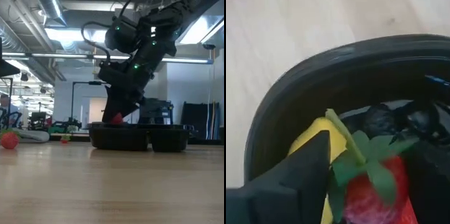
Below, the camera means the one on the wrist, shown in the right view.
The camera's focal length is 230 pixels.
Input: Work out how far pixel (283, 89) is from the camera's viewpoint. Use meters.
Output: Depth: 0.121 m.
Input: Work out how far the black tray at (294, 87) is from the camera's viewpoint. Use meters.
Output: Depth: 0.123 m.
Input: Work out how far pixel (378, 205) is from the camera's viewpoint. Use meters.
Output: Depth: 0.087 m.
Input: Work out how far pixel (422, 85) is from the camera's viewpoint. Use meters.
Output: Depth: 0.134 m.
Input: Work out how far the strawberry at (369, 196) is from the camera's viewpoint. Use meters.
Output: Depth: 0.088 m.
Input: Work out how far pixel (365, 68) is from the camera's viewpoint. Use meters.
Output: Depth: 0.122 m.
